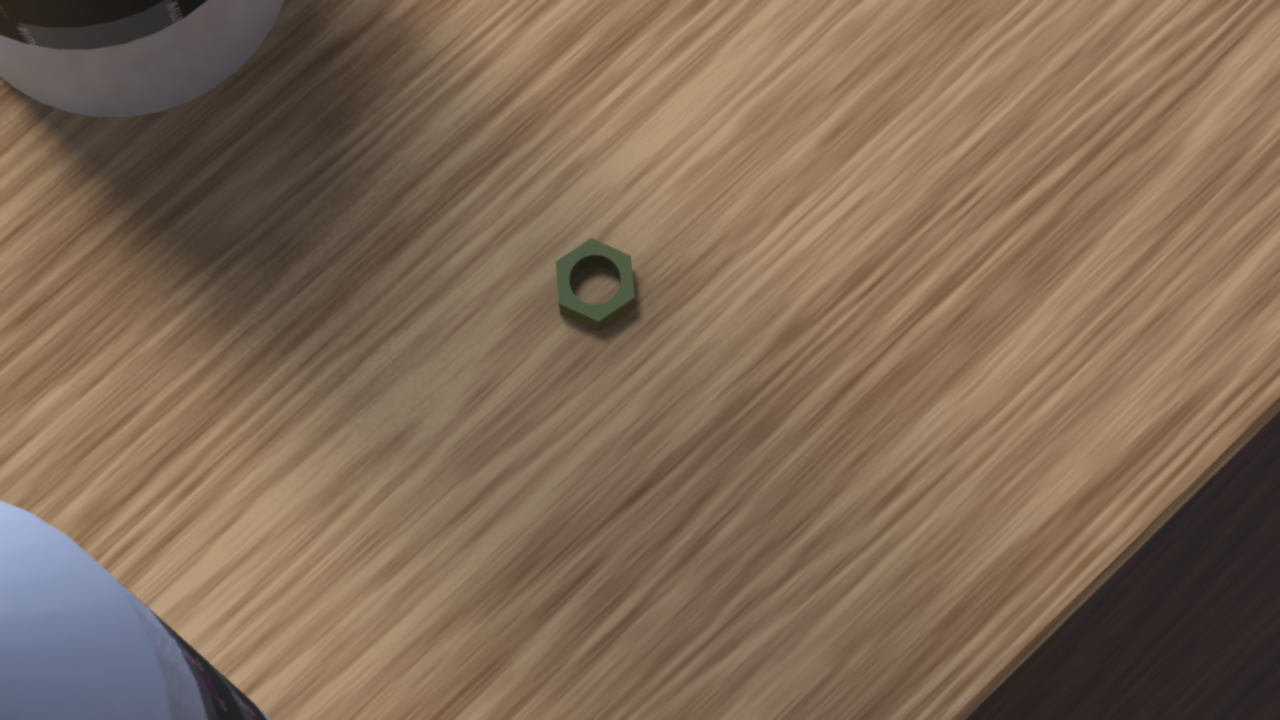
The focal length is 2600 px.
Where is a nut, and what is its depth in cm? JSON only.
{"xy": [588, 259], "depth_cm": 55.4}
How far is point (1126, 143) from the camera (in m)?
0.567
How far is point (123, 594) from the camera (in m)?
0.353
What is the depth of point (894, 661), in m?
0.537
